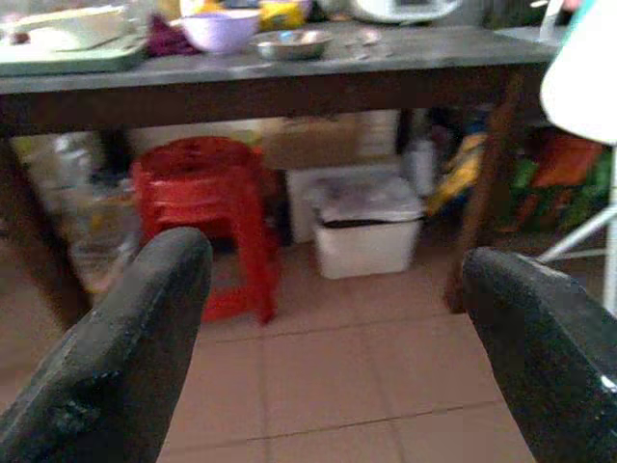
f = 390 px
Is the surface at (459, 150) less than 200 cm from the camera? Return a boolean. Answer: true
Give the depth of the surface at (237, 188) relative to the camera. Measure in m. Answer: approx. 0.918 m
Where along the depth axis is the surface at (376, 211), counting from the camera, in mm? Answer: approx. 1105 mm
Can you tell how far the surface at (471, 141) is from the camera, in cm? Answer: approx. 109.0 cm
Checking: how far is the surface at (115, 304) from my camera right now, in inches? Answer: approx. 2.6 in
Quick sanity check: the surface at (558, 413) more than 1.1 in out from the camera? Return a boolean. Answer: true
